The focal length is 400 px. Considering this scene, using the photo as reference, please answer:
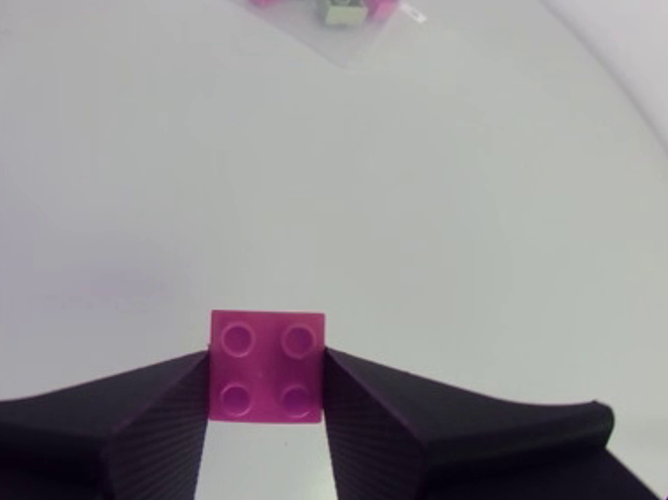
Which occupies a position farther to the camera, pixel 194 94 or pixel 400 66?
pixel 400 66

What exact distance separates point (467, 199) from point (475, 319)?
0.284 ft

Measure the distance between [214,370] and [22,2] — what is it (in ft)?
1.247

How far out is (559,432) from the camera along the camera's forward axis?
1.66 inches

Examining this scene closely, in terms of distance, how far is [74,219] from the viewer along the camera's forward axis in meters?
0.202

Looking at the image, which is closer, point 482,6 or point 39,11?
point 39,11

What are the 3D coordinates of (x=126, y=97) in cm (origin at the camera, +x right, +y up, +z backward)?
(-13.8, 10.6, -23.2)

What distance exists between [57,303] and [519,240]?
0.319 m

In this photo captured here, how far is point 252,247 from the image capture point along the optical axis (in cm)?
22.9

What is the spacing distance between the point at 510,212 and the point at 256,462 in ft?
0.822

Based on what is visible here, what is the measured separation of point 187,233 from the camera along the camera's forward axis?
0.220 meters

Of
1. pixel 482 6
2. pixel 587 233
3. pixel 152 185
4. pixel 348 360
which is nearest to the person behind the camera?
pixel 348 360

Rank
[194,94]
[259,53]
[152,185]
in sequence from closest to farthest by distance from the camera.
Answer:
[152,185] < [194,94] < [259,53]

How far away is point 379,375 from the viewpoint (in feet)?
0.251

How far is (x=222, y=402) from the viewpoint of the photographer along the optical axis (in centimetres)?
9.5

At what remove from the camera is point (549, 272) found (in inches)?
11.43

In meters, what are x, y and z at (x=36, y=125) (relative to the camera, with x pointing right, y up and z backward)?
(-0.199, 0.088, -0.208)

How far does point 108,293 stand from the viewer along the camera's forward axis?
198 mm

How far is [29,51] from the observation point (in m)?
0.219

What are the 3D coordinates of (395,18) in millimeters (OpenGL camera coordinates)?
(64, 211, -323)

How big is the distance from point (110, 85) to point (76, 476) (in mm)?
274

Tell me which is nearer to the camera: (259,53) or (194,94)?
(194,94)
